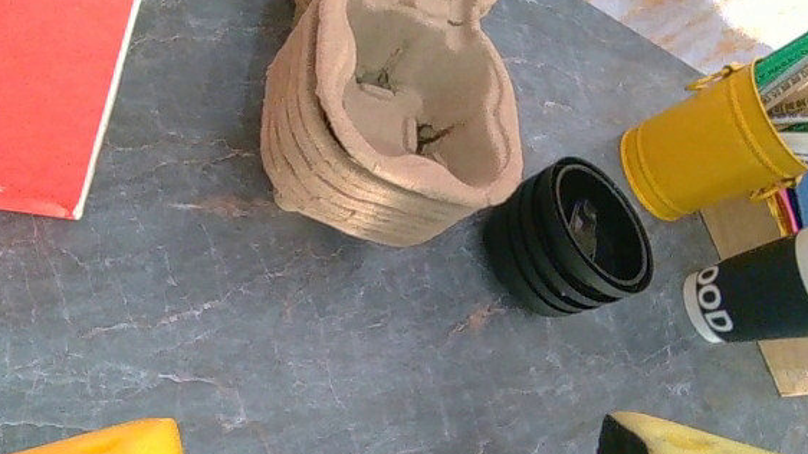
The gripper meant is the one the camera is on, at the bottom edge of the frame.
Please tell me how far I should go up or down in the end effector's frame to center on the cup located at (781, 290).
0.141 meters down
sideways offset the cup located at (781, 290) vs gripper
0.286 meters right
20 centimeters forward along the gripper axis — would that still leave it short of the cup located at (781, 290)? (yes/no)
yes
